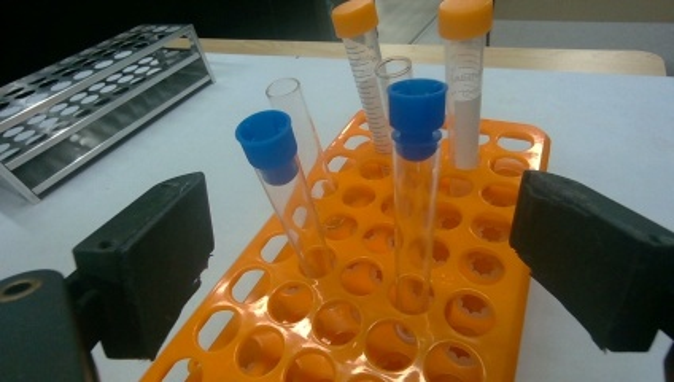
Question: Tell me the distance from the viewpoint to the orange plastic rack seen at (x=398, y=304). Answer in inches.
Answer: 5.3 in

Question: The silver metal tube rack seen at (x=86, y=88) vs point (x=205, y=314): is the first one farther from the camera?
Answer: yes

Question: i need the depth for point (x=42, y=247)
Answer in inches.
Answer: 10.8 in

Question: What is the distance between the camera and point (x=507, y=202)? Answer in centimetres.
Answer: 17.2 cm

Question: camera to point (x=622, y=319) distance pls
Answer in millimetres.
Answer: 66 mm

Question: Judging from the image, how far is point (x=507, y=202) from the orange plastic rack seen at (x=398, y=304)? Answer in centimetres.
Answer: 8.1 cm

